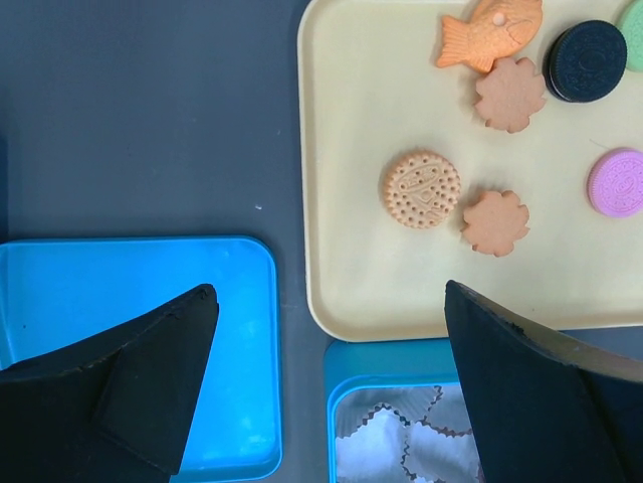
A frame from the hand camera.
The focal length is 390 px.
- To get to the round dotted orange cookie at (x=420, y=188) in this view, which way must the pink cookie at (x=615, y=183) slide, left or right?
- Left.
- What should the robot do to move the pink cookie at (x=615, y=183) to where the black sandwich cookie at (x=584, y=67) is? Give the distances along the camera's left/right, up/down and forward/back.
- Left 3.7 cm, up 6.5 cm, back 2.5 cm.
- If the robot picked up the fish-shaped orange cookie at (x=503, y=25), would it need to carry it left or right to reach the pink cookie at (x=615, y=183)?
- Right.
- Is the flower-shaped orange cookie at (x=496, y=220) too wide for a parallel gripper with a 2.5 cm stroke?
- Yes.
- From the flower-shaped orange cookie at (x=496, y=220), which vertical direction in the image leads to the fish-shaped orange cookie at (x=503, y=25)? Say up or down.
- Up.
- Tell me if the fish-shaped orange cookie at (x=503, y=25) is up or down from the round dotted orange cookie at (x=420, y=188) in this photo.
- Up.
